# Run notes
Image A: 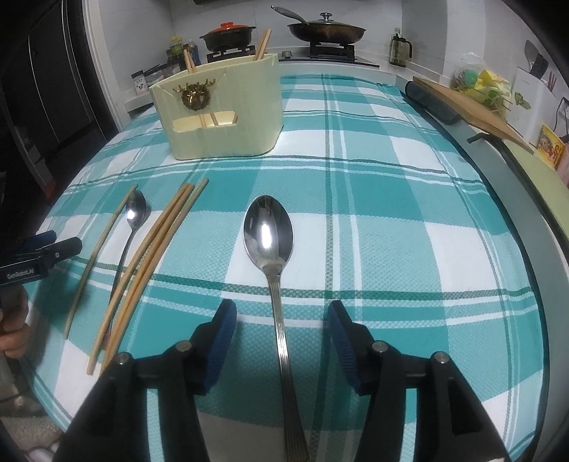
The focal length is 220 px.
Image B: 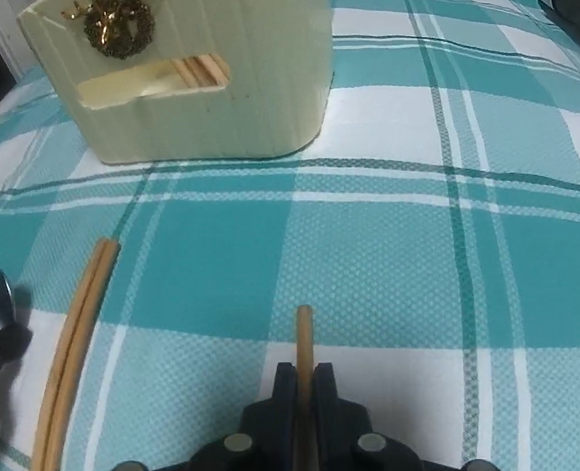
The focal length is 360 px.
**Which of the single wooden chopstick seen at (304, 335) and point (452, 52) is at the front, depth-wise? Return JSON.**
{"value": "single wooden chopstick seen at (304, 335)"}

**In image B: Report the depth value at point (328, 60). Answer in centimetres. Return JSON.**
{"value_cm": 20.5}

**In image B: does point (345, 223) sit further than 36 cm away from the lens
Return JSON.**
{"value": false}

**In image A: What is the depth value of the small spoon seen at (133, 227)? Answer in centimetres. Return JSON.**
{"value_cm": 20.5}

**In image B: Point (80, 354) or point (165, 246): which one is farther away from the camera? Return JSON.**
{"value": "point (165, 246)"}

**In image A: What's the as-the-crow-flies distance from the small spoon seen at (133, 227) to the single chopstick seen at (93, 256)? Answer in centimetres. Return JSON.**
{"value_cm": 6.8}

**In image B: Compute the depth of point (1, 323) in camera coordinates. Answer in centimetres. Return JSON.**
{"value_cm": 13.8}

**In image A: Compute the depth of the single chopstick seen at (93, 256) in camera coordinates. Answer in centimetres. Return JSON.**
{"value_cm": 18.8}

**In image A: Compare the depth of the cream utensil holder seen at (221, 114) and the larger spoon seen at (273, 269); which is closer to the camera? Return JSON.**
{"value": "larger spoon"}

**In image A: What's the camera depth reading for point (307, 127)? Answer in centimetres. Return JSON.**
{"value_cm": 30.2}

